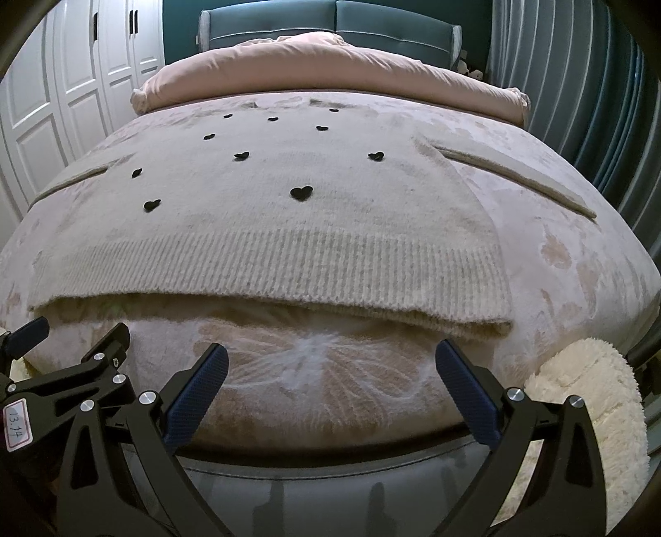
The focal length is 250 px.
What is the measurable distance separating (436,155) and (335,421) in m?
0.309

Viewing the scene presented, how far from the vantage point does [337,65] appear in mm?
645

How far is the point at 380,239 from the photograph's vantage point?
179mm

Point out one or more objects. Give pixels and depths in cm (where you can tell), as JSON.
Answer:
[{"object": "headboard", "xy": [330, 16]}, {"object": "blanket", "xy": [313, 371], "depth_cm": 13.2}]

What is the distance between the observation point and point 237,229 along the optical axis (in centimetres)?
18.1

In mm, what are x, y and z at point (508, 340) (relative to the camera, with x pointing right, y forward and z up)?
(126, 143, -51)

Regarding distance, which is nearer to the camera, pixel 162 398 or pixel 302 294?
pixel 162 398

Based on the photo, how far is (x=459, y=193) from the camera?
22.4 cm

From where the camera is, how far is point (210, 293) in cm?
14.4

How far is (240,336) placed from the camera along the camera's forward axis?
0.140m

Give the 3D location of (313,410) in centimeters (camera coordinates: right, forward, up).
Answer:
(-0.9, 12.1, -7.6)

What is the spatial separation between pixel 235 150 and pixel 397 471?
1.182 ft

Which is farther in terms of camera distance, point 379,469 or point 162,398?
point 379,469

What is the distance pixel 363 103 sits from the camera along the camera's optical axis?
0.556 metres

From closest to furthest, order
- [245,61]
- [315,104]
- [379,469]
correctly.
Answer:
[379,469], [315,104], [245,61]

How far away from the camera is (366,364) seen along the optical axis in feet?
0.447

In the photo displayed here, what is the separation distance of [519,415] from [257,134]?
1.339 ft

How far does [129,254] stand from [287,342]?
0.147 m
